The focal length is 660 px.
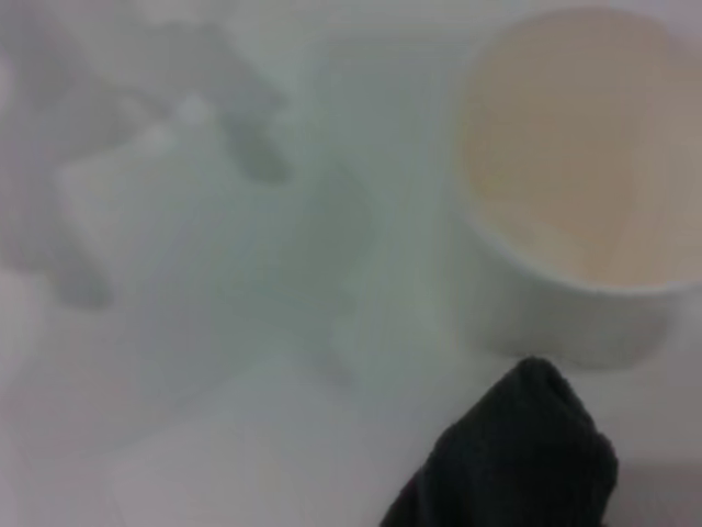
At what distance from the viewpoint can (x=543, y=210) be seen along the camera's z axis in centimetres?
22.8

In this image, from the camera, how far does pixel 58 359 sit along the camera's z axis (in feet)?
0.694

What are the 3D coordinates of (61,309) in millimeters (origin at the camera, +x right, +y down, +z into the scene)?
(-96, 14, 218)

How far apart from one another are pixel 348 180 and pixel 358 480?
0.104 metres

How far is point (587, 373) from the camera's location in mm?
222

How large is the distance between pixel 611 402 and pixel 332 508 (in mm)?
97

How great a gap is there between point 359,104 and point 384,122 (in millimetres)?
12

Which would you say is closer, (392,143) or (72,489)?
(72,489)

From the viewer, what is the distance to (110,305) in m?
0.219

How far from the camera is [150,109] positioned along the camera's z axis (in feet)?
0.816

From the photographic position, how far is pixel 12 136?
0.792 ft

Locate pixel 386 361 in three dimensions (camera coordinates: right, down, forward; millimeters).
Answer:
(9, 32, 218)

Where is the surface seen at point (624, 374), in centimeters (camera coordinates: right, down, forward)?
(8.9, 3.7, 22.3)

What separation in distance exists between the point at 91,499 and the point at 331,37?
0.611 ft

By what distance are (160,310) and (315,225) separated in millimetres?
60

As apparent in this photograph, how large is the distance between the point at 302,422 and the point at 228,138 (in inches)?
4.22

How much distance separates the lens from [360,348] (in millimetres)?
219

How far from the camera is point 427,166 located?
0.810 feet

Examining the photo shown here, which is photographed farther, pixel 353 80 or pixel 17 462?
pixel 353 80

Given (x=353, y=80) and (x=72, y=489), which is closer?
(x=72, y=489)

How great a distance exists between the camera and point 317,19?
0.269 metres
